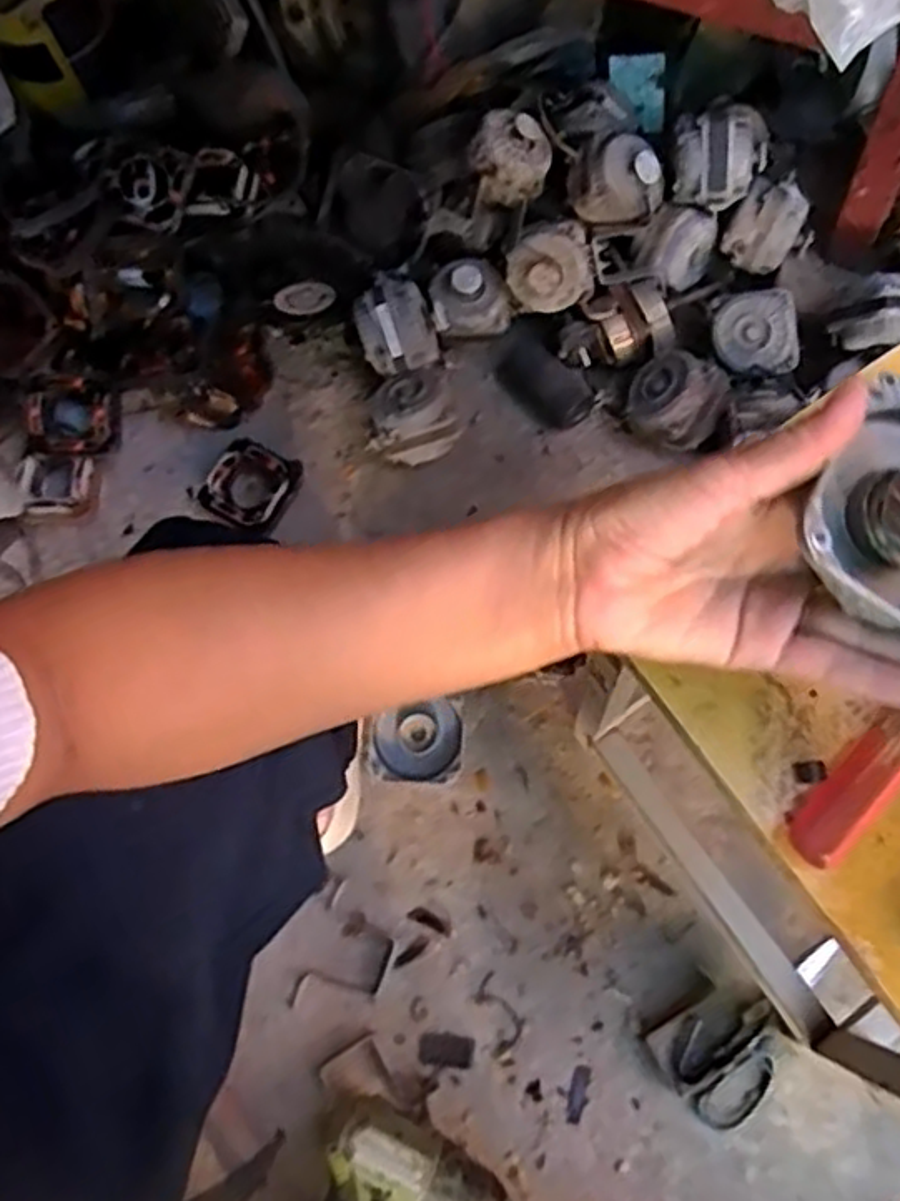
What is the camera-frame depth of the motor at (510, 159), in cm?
94.0
